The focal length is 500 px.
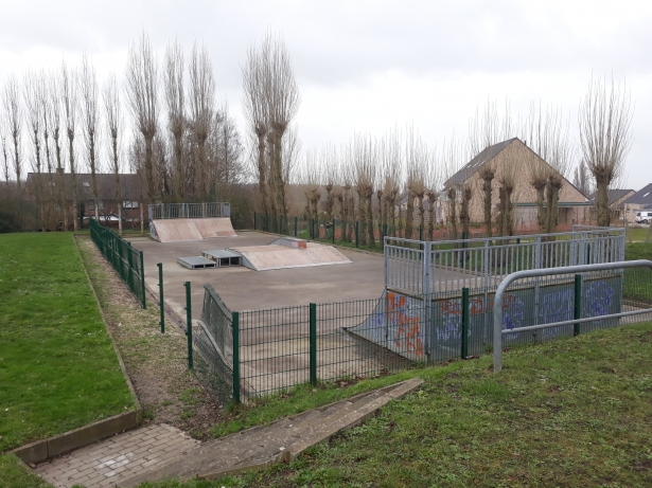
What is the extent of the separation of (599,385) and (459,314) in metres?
2.85

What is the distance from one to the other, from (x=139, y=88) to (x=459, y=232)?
2534 cm

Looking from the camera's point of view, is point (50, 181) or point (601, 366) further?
point (50, 181)

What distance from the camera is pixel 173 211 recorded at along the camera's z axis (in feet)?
112

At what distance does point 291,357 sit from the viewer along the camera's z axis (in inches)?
292

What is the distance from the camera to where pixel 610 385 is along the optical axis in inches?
191

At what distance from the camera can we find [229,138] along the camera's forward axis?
5212 cm

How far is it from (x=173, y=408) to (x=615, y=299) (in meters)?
7.82

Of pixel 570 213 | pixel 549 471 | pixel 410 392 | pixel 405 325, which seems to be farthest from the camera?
pixel 570 213

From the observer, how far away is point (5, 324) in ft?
29.2

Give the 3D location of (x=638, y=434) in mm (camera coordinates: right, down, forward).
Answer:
(2384, 1454, 3830)

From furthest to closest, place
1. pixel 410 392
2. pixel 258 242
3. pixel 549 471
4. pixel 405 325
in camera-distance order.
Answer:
1. pixel 258 242
2. pixel 405 325
3. pixel 410 392
4. pixel 549 471

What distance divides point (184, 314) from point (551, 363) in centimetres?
741

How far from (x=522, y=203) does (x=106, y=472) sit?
72.6ft

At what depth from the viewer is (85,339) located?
813cm

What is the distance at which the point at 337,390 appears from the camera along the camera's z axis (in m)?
6.00

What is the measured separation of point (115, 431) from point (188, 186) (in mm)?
41265

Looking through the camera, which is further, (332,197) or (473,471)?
(332,197)

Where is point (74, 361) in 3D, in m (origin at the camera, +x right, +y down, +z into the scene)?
(-3.53, 1.65, 7.06)

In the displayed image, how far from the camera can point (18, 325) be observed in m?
8.88

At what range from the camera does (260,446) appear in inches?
165

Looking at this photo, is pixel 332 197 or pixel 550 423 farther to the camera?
pixel 332 197

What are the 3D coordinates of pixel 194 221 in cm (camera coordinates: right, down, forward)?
(-840, -142, 3209)
